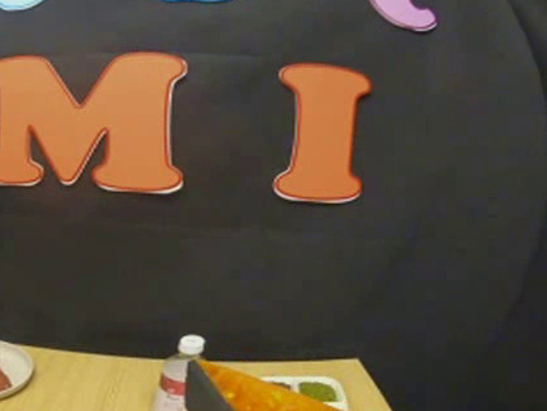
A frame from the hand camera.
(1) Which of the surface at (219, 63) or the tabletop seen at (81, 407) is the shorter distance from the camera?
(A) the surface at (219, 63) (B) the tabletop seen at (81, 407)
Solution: (B) the tabletop seen at (81, 407)
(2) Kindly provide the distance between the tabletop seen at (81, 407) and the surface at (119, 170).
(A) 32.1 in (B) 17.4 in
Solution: (B) 17.4 in
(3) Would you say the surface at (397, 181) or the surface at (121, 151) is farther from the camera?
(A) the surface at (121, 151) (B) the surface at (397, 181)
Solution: (B) the surface at (397, 181)
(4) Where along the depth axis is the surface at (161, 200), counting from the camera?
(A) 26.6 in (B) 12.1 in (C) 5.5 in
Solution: (A) 26.6 in
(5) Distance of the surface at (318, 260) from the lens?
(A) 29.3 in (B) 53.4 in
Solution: (A) 29.3 in
